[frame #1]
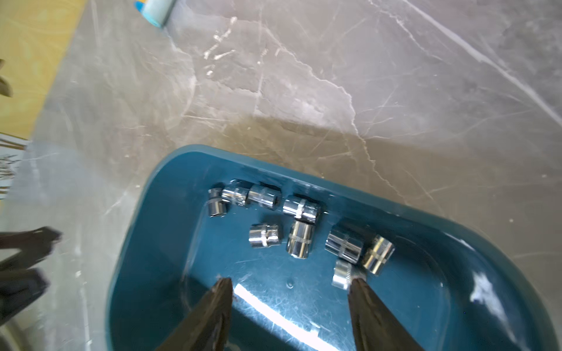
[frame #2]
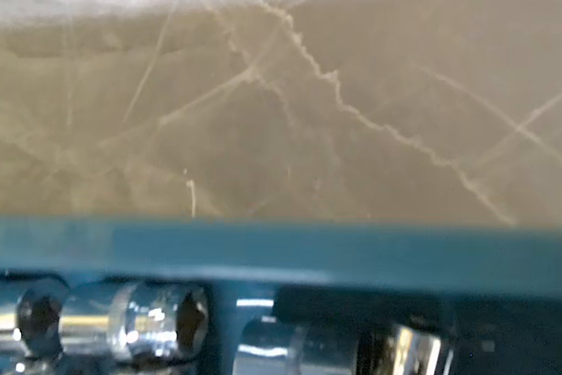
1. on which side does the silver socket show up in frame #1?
right
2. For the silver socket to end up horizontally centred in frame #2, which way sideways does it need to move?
right
